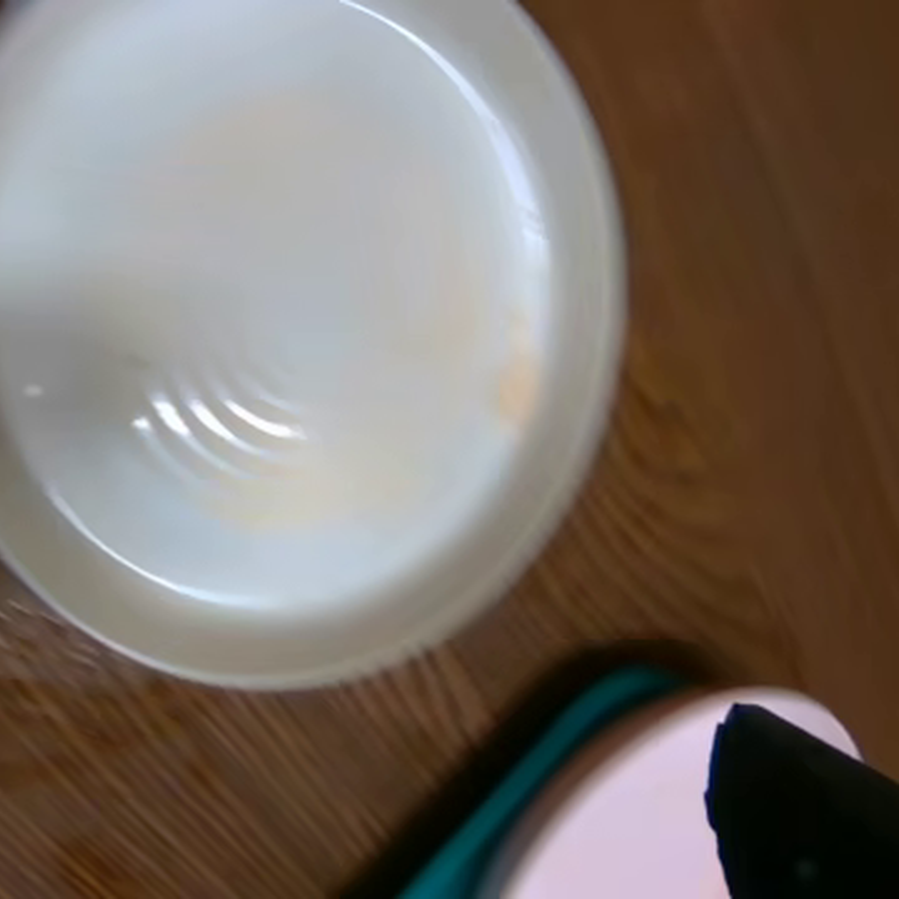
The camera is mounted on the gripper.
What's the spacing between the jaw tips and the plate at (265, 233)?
14.6 centimeters
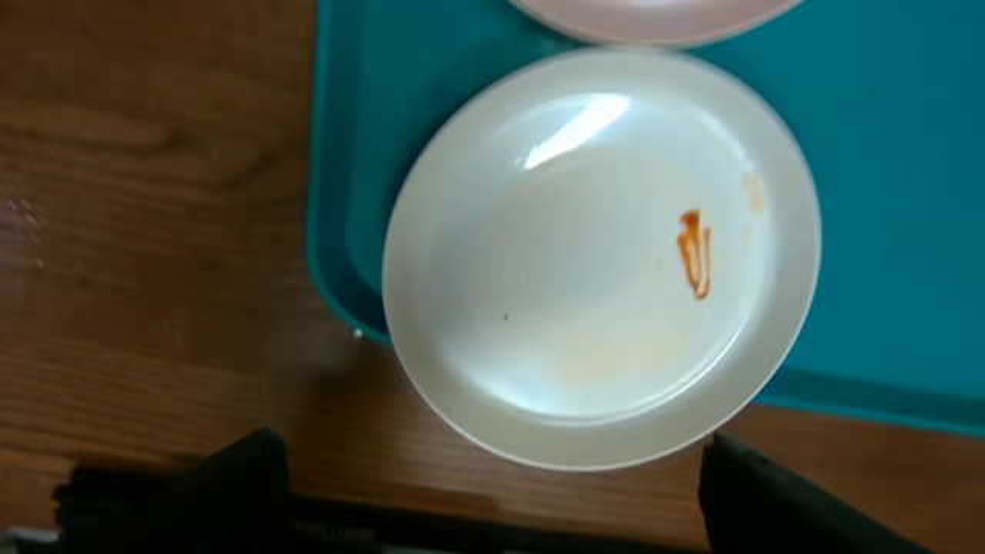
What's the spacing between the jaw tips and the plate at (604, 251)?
15.3 centimeters
